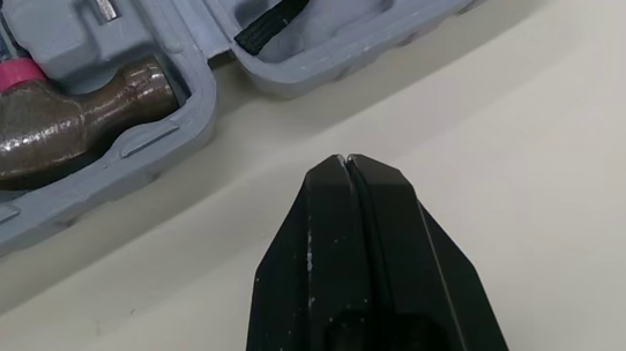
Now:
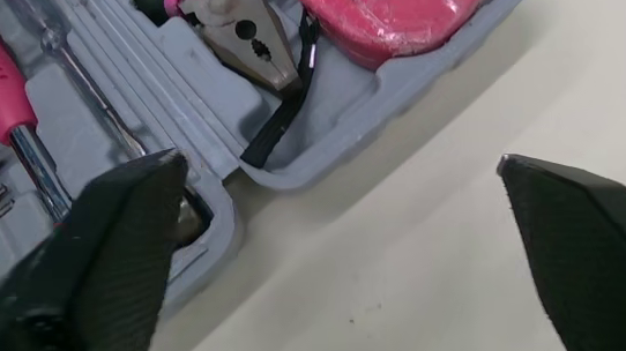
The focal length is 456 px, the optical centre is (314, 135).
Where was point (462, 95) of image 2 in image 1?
[466, 38]
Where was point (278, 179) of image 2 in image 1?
[272, 71]
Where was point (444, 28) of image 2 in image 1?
out of view
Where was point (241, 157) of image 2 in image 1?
[235, 38]
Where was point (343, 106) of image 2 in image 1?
[346, 20]
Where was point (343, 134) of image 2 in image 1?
[349, 42]
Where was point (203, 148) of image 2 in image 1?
[191, 21]
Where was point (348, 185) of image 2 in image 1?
[336, 100]
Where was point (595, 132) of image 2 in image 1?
[582, 101]
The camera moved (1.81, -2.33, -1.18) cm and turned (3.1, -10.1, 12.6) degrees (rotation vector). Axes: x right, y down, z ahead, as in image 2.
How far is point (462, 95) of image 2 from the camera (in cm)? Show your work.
In image 1: (466, 38)
Lens distortion: small
Corrected for the turn = (466, 38) rotated by (-3.1, 10.1, -12.6) degrees = (534, 15)
Shift in y = 15 − 95 = -80 px
Pixels from centre = 15 − 135 = -120 px
Depth = (focal length × move down − pixels from centre × move ahead) ÷ shift = (456 × (-2.33) − (-120) × (-1.18)) ÷ (-80) = (-1062.48 − 141.6) ÷ (-80) = -1204.08 ÷ (-80) = 15.1 cm
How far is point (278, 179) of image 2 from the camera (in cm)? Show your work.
In image 1: (272, 71)
Lens distortion: small
Corrected for the turn = (272, 71) rotated by (-3.1, 10.1, -12.6) degrees = (342, 98)
Shift in y = 98 − 179 = -81 px
Pixels from centre = 98 − 135 = -37 px
Depth = (focal length × move down − pixels from centre × move ahead) ÷ shift = (456 × (-2.33) − (-37) × (-1.18)) ÷ (-81) = (-1062.48 − 43.66) ÷ (-81) = -1106.14 ÷ (-81) = 13.7 cm
